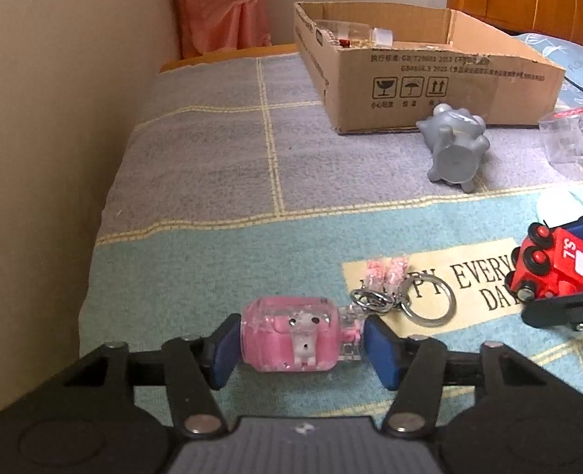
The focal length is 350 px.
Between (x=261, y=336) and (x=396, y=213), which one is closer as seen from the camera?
(x=261, y=336)

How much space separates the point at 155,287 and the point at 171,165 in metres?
0.112

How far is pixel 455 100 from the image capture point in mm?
261

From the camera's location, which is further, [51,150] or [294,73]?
[294,73]

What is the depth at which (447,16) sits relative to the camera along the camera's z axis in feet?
1.343

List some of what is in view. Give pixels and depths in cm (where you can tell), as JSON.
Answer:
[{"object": "open cardboard box", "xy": [425, 77], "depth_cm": 24.2}, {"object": "pink keychain charm", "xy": [290, 338], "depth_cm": 13.0}, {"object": "clear plastic container", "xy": [580, 137]}]

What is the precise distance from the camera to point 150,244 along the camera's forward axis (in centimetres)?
20.4

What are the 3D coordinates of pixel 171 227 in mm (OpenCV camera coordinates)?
(-77, -6, 212)

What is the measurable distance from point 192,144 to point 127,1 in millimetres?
374

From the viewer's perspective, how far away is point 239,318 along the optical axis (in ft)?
0.448

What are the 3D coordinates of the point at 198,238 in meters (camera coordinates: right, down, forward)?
(-0.057, 0.001, 0.206)

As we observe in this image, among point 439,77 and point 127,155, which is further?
point 127,155

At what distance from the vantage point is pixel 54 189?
0.249m

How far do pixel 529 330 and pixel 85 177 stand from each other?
0.394 meters

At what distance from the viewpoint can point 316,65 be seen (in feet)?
0.989

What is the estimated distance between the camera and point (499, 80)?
247 millimetres

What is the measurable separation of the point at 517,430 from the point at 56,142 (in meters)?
0.350

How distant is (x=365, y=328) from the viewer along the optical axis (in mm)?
132
